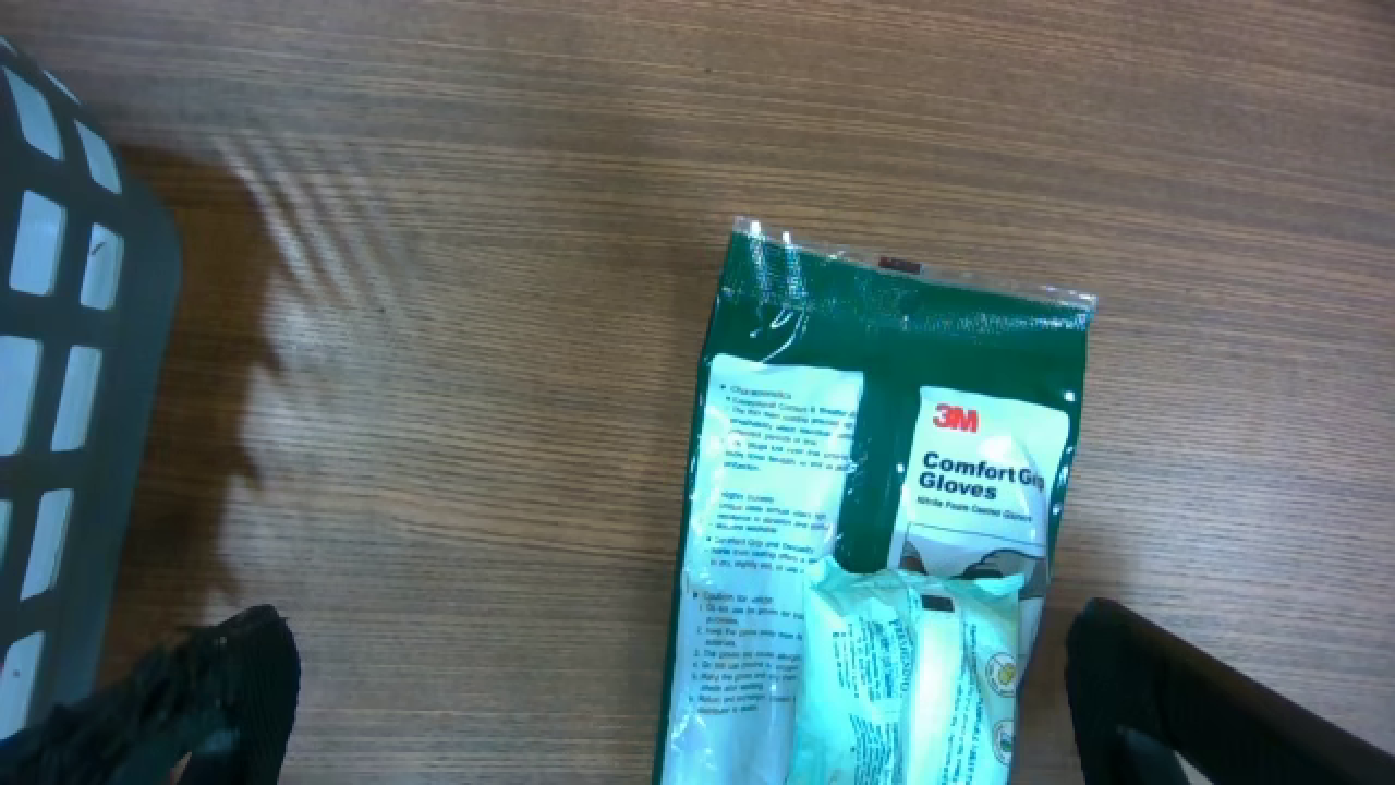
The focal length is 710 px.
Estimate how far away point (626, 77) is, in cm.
24.9
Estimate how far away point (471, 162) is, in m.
0.241
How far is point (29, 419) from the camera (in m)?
0.184
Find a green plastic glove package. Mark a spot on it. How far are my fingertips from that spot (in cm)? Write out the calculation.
Where the fingertips would meet: pixel (693, 644), depth ~ 9.5 cm
Green plastic glove package: pixel (894, 373), depth ~ 23.5 cm
Forward = object depth - fingertip depth = 23.5 - 9.5 = 14.0 cm
Right of the fingertips ~ 6.5 cm
Down from the fingertips ~ -4.0 cm
Total distance = sqrt(forward**2 + right**2 + down**2) = sqrt(14.0**2 + 6.5**2 + (-4.0)**2) = 15.9 cm
